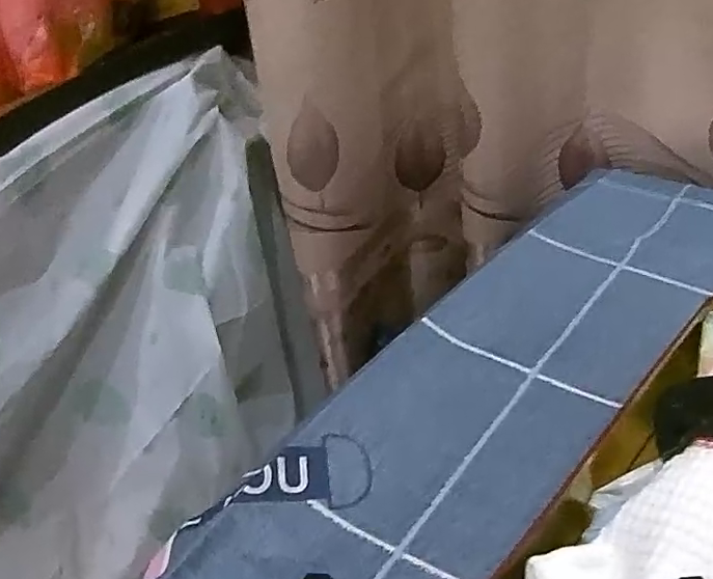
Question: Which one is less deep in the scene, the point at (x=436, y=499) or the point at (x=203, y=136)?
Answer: The point at (x=436, y=499).

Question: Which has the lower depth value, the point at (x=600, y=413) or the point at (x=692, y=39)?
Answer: The point at (x=600, y=413).

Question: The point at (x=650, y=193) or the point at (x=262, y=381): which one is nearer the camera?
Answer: The point at (x=650, y=193).

